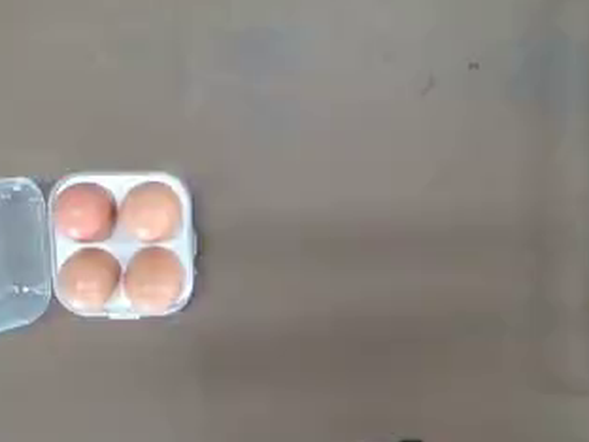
Q: To place the orange-brown oval egg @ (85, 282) at the horizontal centre of the image, should we move it left or right?
[A] left
[B] right
A: B
Q: Would a 0.06 metres gap between the fingers be too small for the orange-brown oval egg?
[A] Yes
[B] No
A: B
